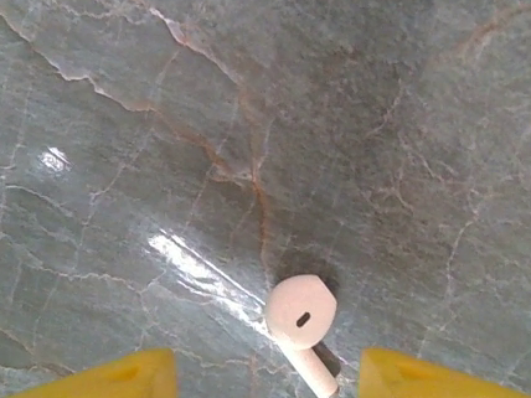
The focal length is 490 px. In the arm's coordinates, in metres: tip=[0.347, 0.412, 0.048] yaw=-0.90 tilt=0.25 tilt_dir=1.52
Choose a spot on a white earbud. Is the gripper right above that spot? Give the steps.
White earbud: at (300, 306)
Where the gripper would land: (278, 331)
Gap right in the picture: about 0.004 m
Gap up in the picture: about 0.005 m
Picture right, in the arm's axes = (cos(yaw), sin(yaw)) = (cos(-0.90), sin(-0.90)) = (0.622, -0.783)
Picture up, in the arm's axes = (-sin(yaw), cos(yaw)) = (0.783, 0.622)
Move = gap right * picture right + gap up * picture up = 0.004 * (0.622, -0.783) + 0.005 * (0.783, 0.622) = (0.006, 0.000) m
Goal = tip + move = (0.347, 0.412) + (0.006, 0.000) = (0.353, 0.412) m
Length of the move = sqrt(0.006^2 + 0.000^2) = 0.006 m
Lined up (within 0.02 m)? 0.006 < 0.02, so yes
